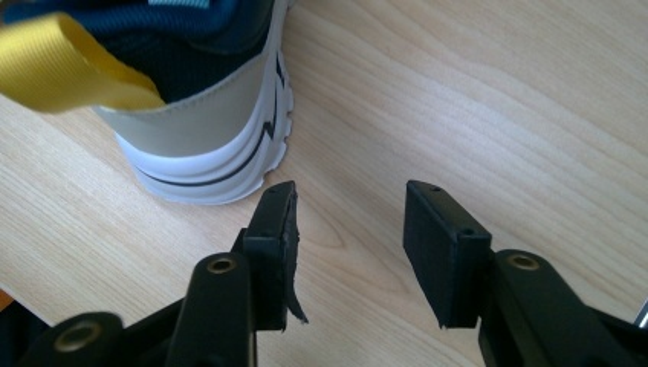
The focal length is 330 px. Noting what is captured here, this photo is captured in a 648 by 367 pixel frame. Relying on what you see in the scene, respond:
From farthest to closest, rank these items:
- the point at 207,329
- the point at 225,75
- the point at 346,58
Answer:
1. the point at 346,58
2. the point at 225,75
3. the point at 207,329

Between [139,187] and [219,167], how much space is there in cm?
6.6

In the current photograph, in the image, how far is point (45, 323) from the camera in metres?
0.170

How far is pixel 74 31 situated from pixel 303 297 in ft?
0.464

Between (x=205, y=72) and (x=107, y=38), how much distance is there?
0.028 m

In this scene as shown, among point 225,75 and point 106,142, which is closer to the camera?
point 225,75

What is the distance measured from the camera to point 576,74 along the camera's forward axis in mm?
179

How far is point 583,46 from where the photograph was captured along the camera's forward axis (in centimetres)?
18.1

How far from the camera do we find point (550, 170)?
17.4cm

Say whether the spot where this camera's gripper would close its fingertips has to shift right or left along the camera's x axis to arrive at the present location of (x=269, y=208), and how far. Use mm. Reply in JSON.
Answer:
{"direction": "left", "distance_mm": 23}

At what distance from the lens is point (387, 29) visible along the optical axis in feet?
0.600

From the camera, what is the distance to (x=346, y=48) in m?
0.182

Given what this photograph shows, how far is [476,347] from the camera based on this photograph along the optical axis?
0.165 m

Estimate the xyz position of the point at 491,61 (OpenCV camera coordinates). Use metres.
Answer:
(0.092, -0.066, 0.180)

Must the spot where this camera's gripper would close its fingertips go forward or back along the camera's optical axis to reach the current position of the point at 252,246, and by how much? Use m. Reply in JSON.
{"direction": "back", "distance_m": 0.038}

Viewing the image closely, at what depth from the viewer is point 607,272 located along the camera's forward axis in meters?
0.169

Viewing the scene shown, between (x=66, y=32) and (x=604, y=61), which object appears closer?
(x=66, y=32)

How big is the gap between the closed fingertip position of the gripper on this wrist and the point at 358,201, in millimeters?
62

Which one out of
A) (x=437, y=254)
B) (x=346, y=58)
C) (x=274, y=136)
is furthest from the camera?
(x=346, y=58)

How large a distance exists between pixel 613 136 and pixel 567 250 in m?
0.066

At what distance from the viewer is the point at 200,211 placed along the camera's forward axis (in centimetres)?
17.4

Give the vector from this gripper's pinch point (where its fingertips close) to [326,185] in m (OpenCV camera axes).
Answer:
(-0.007, -0.005, 0.062)

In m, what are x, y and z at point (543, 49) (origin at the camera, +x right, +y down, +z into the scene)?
(0.121, -0.073, 0.181)

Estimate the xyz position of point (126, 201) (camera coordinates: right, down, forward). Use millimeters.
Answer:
(-104, 9, 175)

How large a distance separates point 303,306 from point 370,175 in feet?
0.249

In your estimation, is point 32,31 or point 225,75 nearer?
point 32,31

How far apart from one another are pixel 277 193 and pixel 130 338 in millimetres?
53
